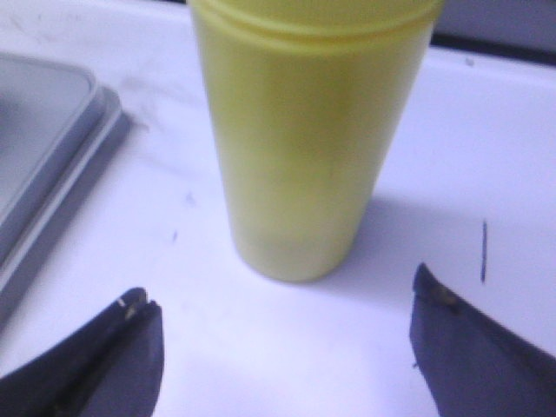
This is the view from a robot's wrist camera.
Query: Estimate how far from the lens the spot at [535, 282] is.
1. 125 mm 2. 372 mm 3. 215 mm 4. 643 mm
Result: 3
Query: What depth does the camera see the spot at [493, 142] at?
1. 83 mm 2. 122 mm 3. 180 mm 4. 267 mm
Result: 4
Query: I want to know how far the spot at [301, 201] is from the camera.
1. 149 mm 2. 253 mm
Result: 1
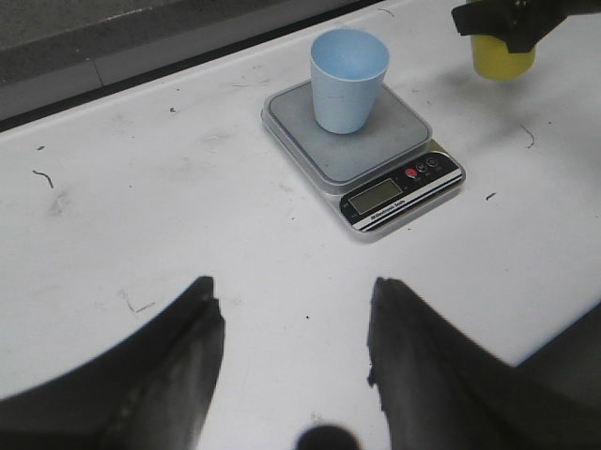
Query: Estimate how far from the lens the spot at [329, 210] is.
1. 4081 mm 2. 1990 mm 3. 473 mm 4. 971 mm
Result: 3
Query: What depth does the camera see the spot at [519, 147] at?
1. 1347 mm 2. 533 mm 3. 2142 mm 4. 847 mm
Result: 2
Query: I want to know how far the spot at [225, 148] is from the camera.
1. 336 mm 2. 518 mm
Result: 2
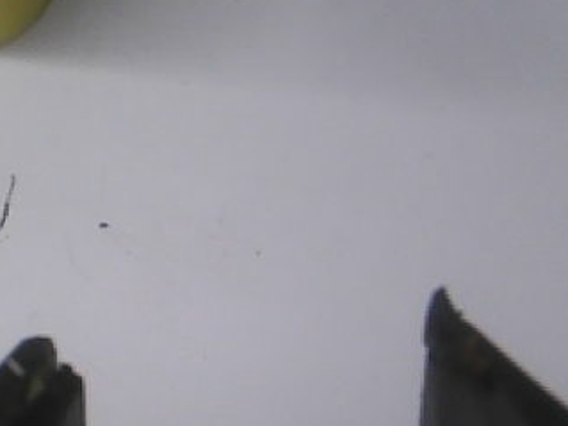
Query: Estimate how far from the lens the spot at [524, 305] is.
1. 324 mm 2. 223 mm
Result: 1
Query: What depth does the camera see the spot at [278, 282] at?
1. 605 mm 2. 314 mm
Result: 2
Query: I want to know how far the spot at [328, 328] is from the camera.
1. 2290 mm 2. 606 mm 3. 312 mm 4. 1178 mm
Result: 3
